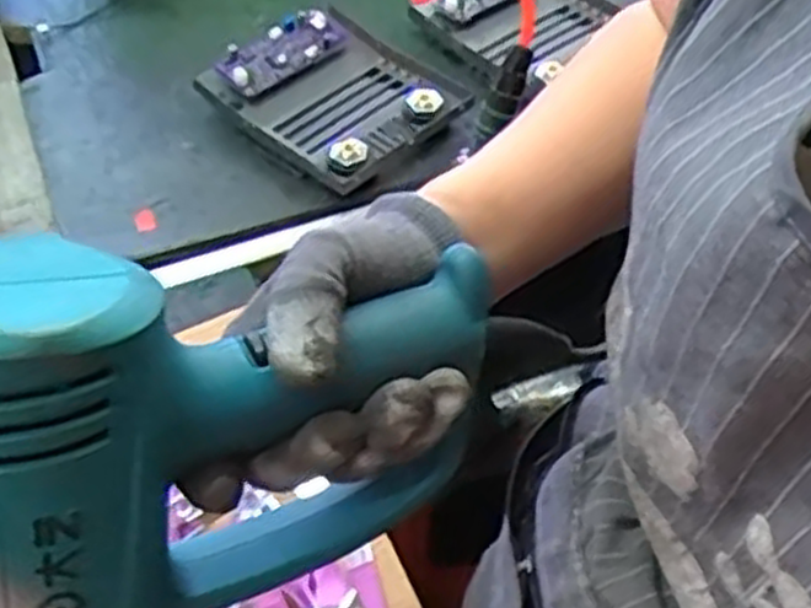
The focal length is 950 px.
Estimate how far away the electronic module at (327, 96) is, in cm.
80.9
